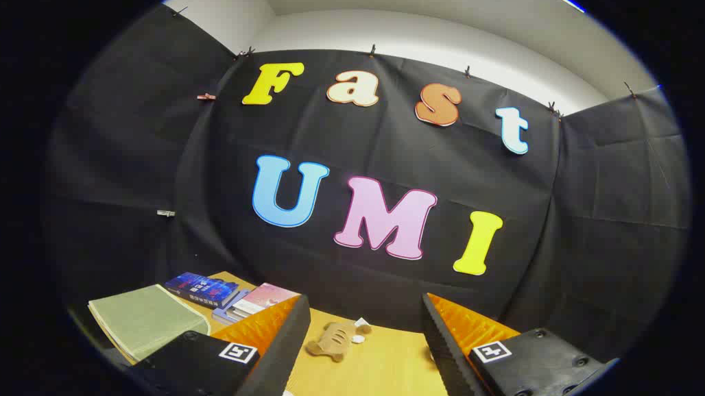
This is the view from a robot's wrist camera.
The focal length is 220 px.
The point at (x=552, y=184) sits 74 centimeters from the camera.
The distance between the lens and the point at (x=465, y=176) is 80 centimeters.
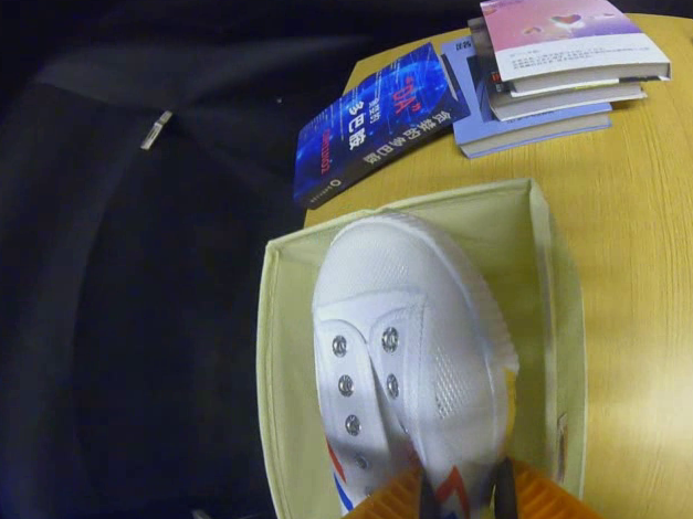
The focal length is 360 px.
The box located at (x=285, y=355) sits 26 centimeters from the camera.
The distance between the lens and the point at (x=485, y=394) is 10 centimeters.
